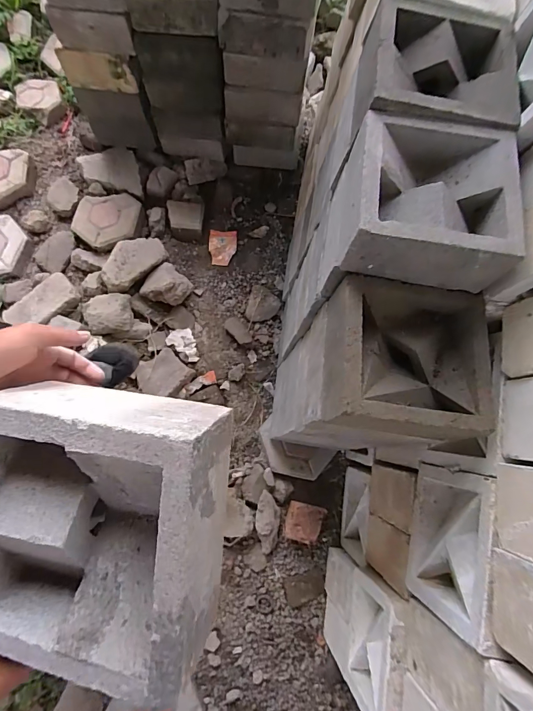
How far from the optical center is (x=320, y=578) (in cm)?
103.3

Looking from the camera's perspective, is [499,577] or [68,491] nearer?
[68,491]

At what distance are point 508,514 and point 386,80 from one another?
0.57 metres

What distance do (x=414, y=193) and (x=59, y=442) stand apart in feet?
1.68

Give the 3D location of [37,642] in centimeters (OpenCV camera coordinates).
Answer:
(-17.8, 22.1, 29.8)

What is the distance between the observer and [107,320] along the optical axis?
1.08m

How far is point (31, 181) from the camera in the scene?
115.9 centimetres

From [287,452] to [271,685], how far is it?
21.50 inches

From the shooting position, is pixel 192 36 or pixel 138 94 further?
pixel 138 94

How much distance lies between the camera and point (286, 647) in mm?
994

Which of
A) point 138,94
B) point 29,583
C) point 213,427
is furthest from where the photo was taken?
point 138,94

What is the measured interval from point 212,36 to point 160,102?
22.5cm

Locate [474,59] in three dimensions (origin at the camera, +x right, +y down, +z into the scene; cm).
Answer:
(32.8, -47.3, 61.9)

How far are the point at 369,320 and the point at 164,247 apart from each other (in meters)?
0.78

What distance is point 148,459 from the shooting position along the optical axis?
264 millimetres

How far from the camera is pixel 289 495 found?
3.547ft

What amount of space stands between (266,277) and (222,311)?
0.565ft

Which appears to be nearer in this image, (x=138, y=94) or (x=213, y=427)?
(x=213, y=427)

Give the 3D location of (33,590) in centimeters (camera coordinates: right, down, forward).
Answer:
(-21.1, 21.0, 34.4)

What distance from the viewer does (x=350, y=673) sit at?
2.617 ft

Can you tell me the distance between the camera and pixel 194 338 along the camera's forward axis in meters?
1.14

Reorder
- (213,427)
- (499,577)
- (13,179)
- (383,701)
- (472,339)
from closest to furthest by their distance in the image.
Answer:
(213,427), (499,577), (472,339), (383,701), (13,179)

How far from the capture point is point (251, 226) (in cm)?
121.5
